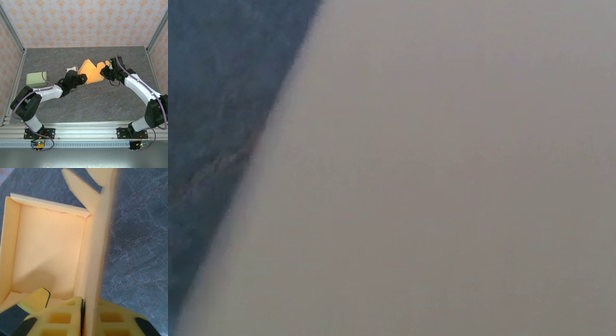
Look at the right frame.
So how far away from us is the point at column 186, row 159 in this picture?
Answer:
About 17.7 centimeters.
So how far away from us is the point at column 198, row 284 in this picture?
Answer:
About 17.2 centimeters.
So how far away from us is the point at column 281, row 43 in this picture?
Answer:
About 20.3 centimeters.
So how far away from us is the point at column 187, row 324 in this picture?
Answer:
About 16.8 centimeters.
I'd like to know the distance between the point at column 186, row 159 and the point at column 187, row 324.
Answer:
About 4.4 centimeters.
